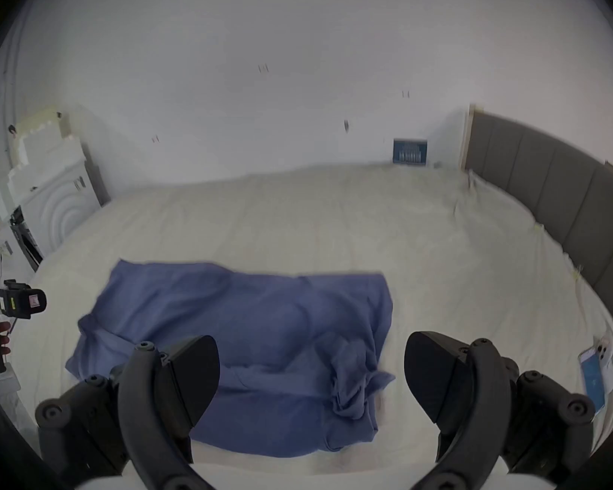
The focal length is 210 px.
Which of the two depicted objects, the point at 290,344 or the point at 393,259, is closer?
the point at 290,344

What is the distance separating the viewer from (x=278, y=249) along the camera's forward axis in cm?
46.3

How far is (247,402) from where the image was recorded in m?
0.22

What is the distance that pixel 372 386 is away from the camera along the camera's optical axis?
0.22 meters

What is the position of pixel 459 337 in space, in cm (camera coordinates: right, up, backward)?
(23.4, -14.7, -25.4)

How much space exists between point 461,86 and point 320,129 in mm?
737

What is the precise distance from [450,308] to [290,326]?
0.27m

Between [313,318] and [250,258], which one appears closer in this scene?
[313,318]

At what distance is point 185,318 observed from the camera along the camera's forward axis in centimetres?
32.5

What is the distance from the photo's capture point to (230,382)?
241mm

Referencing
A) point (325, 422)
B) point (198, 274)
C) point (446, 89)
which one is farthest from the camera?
point (446, 89)

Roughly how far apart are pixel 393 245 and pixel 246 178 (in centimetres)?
68.3

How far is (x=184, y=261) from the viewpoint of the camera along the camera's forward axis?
0.45m

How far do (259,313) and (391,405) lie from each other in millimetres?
237

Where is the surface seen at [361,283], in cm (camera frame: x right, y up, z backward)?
(8.9, -6.3, -33.3)

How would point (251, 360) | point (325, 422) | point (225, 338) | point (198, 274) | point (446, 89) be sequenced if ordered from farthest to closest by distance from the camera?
point (446, 89) → point (198, 274) → point (225, 338) → point (251, 360) → point (325, 422)

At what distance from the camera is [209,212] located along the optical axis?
25.21 inches

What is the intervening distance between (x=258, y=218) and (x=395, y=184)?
1.553ft

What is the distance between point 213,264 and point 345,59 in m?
0.90

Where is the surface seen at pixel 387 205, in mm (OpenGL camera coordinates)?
(228, 112, -568)

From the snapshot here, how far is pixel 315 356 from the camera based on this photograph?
26.2 centimetres

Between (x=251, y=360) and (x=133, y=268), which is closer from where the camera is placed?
(x=251, y=360)

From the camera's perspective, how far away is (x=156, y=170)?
970 mm
